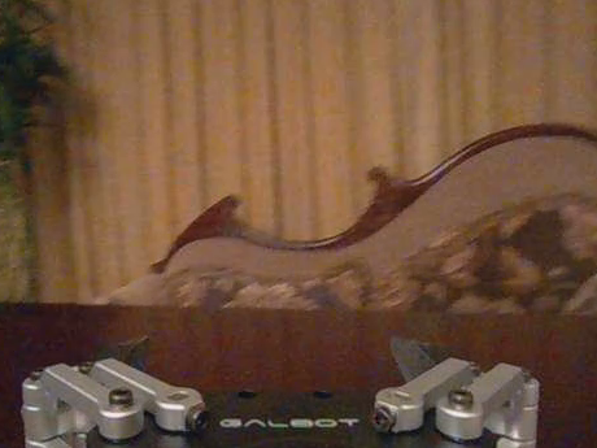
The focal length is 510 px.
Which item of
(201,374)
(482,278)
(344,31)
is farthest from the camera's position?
(344,31)

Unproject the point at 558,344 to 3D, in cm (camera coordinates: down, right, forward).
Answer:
(13.0, 27.7, 56.9)

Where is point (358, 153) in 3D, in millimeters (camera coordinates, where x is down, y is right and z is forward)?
(-318, 268, 2342)

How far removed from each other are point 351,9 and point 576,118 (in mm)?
1032

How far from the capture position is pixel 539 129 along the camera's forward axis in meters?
1.711

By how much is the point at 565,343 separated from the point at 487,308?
3.108 feet

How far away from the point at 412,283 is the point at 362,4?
1.327 meters

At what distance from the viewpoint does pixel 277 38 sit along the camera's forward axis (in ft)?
7.646

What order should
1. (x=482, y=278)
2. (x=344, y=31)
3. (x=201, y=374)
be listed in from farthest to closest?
(x=344, y=31) → (x=482, y=278) → (x=201, y=374)

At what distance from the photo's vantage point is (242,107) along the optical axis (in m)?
2.401

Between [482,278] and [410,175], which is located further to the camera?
[410,175]

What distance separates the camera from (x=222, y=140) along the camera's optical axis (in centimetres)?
244.4

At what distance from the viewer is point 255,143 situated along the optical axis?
2.416 meters

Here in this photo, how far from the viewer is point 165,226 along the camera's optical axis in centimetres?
256.9

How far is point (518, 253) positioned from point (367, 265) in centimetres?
46.0

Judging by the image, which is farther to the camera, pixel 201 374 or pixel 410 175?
pixel 410 175

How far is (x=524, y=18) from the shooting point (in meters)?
2.160

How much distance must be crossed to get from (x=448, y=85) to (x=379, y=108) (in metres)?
0.295

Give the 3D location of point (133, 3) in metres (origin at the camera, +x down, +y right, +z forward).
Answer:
(-1.089, -0.814, 2.430)

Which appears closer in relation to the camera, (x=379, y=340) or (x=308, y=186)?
(x=379, y=340)

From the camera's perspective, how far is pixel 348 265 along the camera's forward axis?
1.698 m

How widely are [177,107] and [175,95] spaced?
5.7 centimetres

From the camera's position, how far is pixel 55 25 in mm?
2504
